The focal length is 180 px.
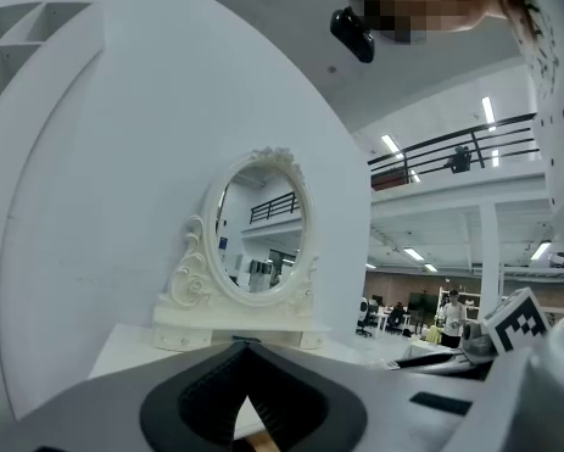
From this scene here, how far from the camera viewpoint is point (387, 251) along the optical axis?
524.8 centimetres

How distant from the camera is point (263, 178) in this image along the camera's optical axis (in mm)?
841

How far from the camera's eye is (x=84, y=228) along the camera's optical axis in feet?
1.308

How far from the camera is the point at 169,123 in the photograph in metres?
0.620

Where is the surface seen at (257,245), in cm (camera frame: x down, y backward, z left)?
(8.3, -77.9, 10.3)

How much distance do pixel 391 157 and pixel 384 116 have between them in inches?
47.51

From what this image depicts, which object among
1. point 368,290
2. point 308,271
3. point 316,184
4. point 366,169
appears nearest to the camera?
point 308,271

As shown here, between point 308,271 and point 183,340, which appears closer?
point 183,340

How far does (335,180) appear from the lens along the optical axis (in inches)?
46.36

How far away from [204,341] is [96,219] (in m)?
0.540

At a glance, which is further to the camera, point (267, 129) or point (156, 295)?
point (267, 129)

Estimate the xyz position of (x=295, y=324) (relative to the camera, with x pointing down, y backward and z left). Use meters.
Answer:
(0.413, -0.716, -0.068)

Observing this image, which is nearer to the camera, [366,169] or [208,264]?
[208,264]

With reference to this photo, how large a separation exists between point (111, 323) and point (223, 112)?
0.976 meters

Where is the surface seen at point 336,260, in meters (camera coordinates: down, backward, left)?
(0.196, -1.083, -0.328)

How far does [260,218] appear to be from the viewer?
806mm

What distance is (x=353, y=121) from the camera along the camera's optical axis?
4527 millimetres

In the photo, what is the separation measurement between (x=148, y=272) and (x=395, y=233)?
512.8cm

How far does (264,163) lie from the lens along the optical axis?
2.666 ft

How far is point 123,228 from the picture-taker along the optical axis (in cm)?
48.0

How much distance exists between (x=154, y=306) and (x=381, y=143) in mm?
6344

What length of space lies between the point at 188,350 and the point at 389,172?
4.122 meters

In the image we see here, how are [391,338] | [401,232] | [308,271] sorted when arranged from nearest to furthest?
[308,271] → [401,232] → [391,338]
